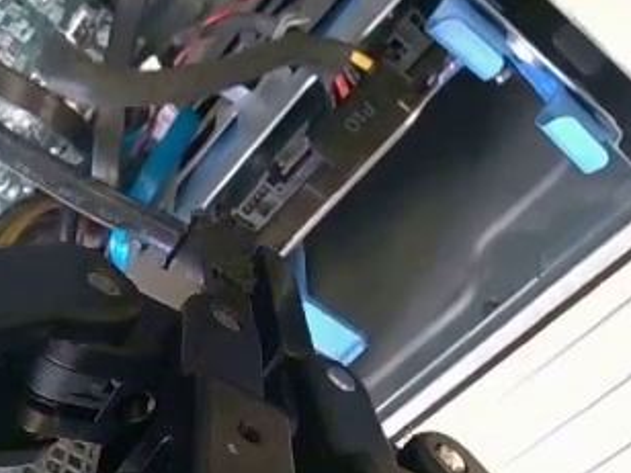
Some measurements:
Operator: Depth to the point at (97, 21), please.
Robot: 29.5 centimeters
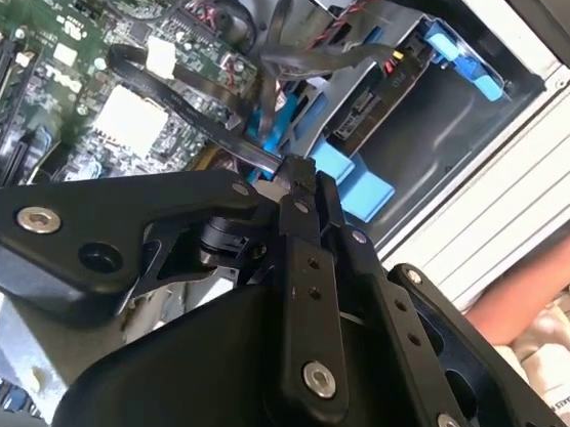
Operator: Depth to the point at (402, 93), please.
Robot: 19.6 centimeters
